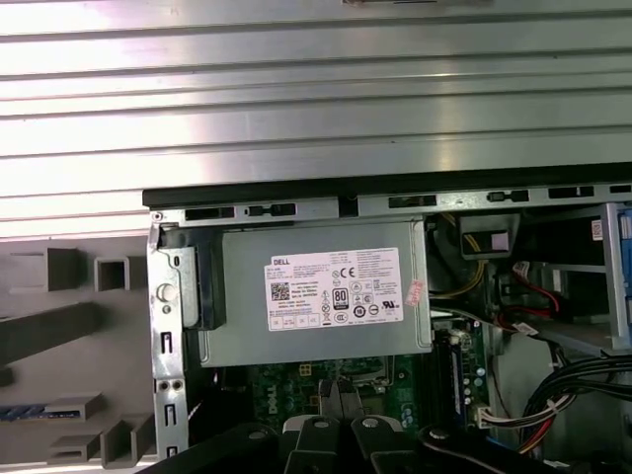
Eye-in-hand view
the spot at [80, 253] z-depth (inches) = 14.7
estimated depth of the spot at [172, 100] (inches) = 15.2
which farther the spot at [420, 264] or the spot at [111, 281] = spot at [111, 281]
the spot at [420, 264] to the spot at [80, 253] straight line (inches) = 12.7
the spot at [437, 60] depth (inches) = 15.5
camera depth of the spot at [567, 20] (inches) = 15.7
the spot at [475, 336] camera range (inches) = 14.3
